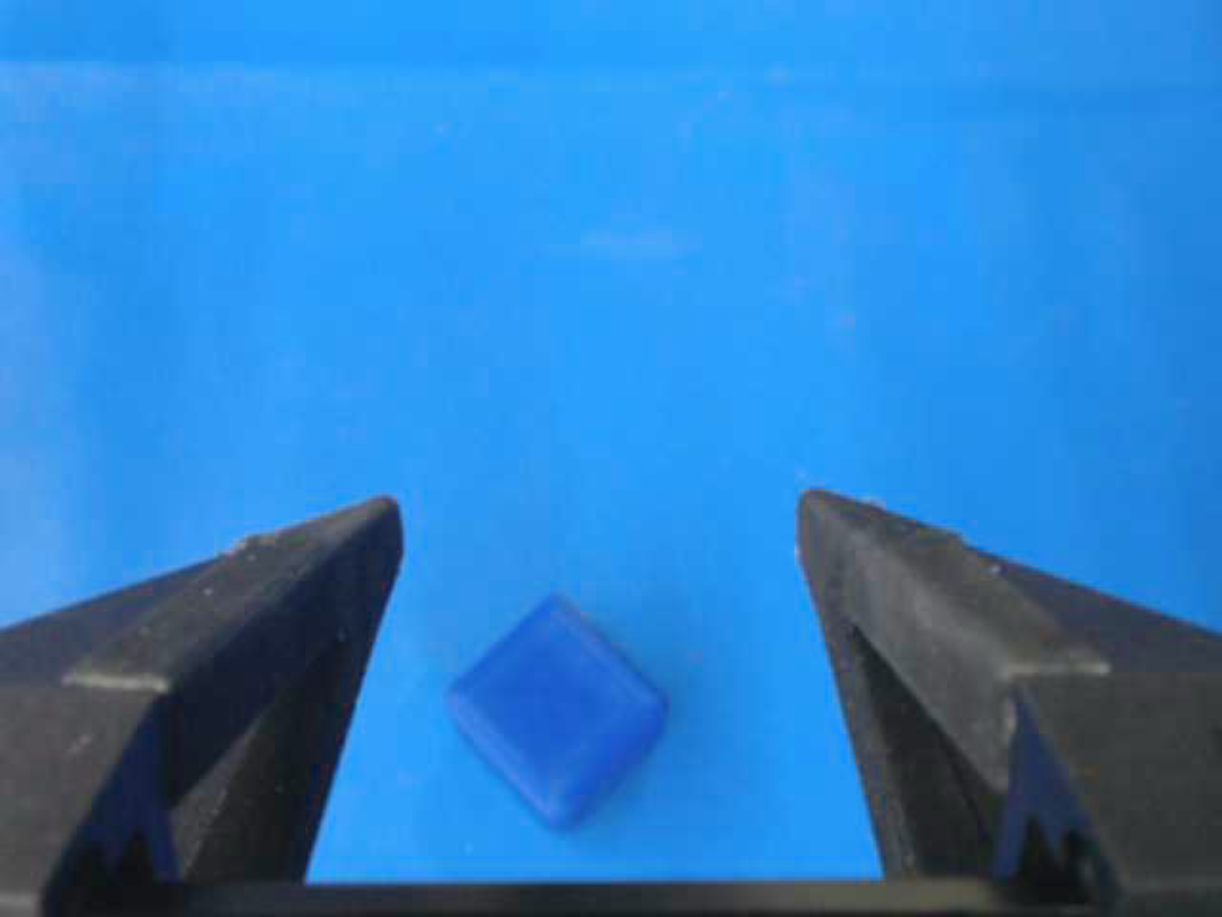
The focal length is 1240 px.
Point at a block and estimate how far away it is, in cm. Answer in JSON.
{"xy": [558, 732], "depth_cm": 27.7}
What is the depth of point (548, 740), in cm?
27.6
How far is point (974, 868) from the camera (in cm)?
11.4
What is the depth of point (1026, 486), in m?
0.345
